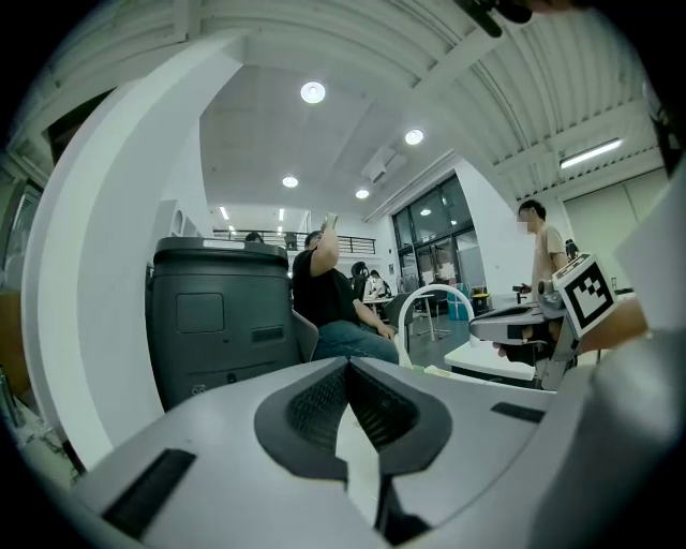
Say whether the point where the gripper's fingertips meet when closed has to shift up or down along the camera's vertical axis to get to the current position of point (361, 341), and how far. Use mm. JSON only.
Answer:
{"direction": "down", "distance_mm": 255}

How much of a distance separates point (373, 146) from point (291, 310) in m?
5.51

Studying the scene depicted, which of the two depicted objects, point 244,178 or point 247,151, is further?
point 244,178

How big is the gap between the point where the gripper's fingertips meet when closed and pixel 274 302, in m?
0.55

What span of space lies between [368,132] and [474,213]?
3749mm

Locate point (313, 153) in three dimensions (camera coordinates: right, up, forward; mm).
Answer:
(-973, 3822, 4244)

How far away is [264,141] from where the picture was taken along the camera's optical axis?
350.9cm

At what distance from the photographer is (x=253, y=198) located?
5437 mm

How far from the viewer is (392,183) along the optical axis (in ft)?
18.31

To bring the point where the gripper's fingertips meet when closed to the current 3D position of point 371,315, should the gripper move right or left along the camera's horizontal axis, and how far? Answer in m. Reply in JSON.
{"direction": "right", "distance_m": 0.181}

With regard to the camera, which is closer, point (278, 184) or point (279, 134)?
point (279, 134)

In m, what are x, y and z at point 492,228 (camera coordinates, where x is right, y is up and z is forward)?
(3.772, 1.244, 3.207)

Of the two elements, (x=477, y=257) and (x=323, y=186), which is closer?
(x=477, y=257)

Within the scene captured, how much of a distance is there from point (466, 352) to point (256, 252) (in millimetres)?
1042

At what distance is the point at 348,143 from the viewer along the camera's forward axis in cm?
398.9

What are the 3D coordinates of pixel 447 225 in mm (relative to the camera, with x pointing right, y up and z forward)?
(3363, 1702, 4676)

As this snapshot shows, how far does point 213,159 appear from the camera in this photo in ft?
11.46

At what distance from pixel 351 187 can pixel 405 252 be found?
3.38m

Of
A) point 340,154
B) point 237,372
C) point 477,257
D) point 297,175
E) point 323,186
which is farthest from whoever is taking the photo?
point 323,186

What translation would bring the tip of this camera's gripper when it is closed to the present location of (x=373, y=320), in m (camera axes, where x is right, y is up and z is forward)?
(0.192, -0.247, 0.997)

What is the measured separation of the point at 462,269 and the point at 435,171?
3.37m

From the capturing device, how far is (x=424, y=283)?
5.51 m

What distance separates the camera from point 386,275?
6.76 meters

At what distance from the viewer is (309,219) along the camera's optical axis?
6387 mm

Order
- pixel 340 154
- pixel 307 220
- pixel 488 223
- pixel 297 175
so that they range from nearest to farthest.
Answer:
pixel 488 223, pixel 340 154, pixel 297 175, pixel 307 220

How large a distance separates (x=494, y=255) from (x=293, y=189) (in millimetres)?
6748

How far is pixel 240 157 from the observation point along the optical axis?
12.341ft
